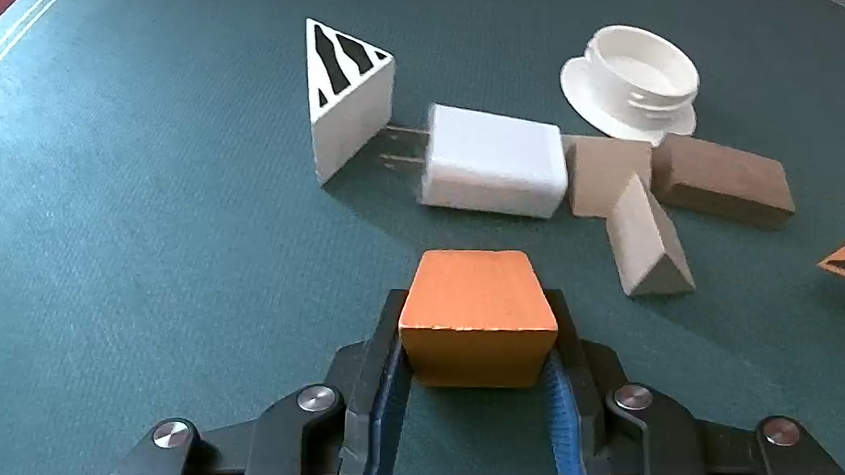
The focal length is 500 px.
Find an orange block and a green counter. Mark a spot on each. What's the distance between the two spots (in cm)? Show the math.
Orange block: pixel (477, 314), depth ≈ 9.6 cm
Green counter: pixel (114, 253), depth ≈ 12.6 cm
Offset in the image plane ≈ 11.6 cm
Depth offset = 12.6 - 9.6 = 3.0 cm
Distance = sqrt(offset in the image plane^2 + depth offset^2) = sqrt(11.6^2 + 3.0^2) = 12.0 cm
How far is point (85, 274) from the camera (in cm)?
11.9
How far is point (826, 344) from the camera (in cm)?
14.6
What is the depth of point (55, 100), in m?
0.16
